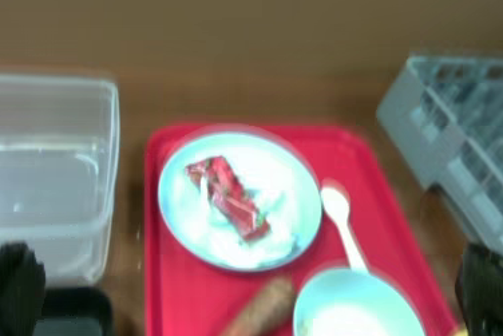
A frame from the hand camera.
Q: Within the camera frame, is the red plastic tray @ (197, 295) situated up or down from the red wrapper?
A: Down
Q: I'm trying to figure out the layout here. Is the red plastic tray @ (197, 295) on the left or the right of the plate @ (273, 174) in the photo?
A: Left
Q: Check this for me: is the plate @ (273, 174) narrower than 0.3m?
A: Yes
